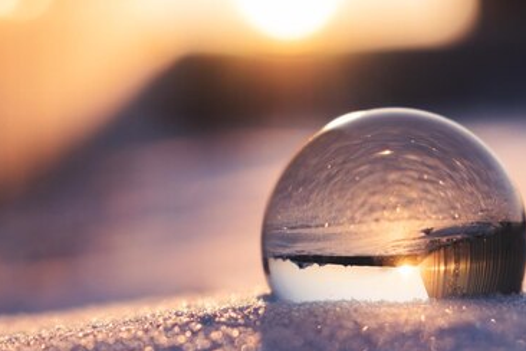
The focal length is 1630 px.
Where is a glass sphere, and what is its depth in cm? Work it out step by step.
Position in the image: (394, 215)
Edges: (265, 217), (523, 212)
Span in the image = sqrt((523 - 265)^2 + (217 - 212)^2) = 258 px
Real span ≈ 7.9 cm
Depth = focal length * real span / span in the image = 1630 * 7.9 / 258 = 49.9 cm
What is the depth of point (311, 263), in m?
0.499
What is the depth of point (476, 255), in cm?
49.8
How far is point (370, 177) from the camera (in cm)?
49.5
